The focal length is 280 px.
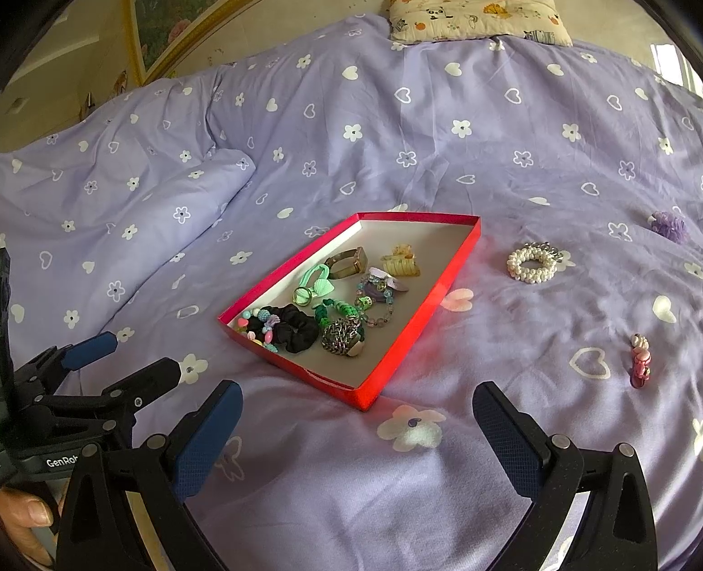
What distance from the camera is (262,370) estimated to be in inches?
9.29

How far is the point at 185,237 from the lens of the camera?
0.59 metres

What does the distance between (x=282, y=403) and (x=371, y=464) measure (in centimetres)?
8.5

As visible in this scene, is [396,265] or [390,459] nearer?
[390,459]

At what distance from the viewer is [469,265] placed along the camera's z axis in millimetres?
295

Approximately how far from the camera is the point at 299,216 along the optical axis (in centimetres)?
54.7

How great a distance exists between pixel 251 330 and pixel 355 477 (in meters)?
0.20

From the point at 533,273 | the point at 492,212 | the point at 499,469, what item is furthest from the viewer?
the point at 492,212

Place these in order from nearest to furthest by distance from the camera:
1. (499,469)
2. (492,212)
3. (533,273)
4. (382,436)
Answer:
1. (499,469)
2. (382,436)
3. (533,273)
4. (492,212)

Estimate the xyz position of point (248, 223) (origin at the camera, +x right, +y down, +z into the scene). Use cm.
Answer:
(-23.1, -14.1, 58.9)

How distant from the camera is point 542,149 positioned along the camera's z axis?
41.5 cm

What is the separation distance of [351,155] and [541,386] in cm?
57.6

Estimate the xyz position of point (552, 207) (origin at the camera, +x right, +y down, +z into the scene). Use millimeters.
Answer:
(304, -124, 332)

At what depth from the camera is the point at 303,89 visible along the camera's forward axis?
562mm

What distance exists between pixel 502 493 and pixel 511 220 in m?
0.35

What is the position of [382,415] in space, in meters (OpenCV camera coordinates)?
(0.020, 0.085, 0.169)

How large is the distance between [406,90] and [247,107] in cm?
46.5

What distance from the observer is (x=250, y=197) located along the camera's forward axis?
2.281ft

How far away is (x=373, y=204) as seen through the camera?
505 mm

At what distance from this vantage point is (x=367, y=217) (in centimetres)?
45.6

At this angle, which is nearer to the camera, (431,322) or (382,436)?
(382,436)

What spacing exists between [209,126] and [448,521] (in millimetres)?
1065

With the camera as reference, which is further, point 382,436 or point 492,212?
point 492,212
